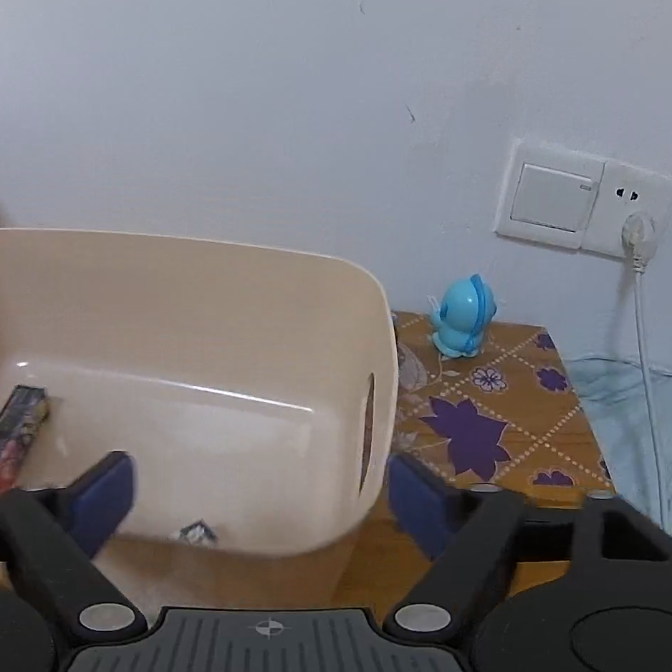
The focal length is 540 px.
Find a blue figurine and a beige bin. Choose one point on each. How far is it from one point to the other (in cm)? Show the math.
Blue figurine: pixel (466, 311), depth ≈ 40.6 cm
Beige bin: pixel (243, 370), depth ≈ 36.9 cm
Offset across the image ≈ 17.9 cm
Depth offset = 40.6 - 36.9 = 3.7 cm
Distance = sqrt(offset across the image^2 + depth offset^2) = sqrt(17.9^2 + 3.7^2) = 18.3 cm
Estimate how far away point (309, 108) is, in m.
0.391
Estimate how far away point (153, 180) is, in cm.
44.0
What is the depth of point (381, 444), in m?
0.198
